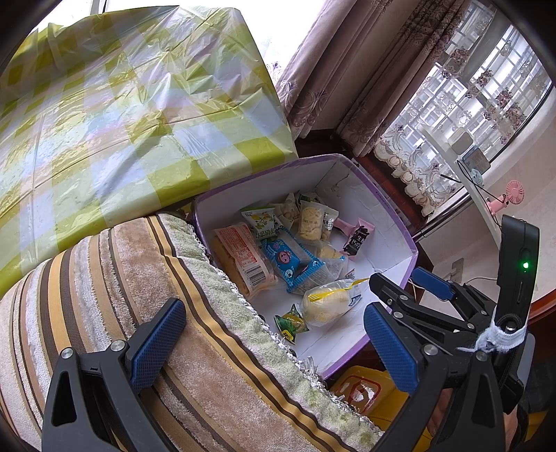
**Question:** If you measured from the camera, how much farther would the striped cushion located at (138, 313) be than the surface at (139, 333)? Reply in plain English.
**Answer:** Taking the surface at (139, 333) as the reference, the striped cushion located at (138, 313) is farther away by 3 cm.

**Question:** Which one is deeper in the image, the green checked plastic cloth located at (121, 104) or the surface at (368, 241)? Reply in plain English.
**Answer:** Of the surface at (368, 241) and the green checked plastic cloth located at (121, 104), the more distant from the viewpoint is the surface at (368, 241).

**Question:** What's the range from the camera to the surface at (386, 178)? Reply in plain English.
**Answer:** The depth of the surface at (386, 178) is 157 cm.

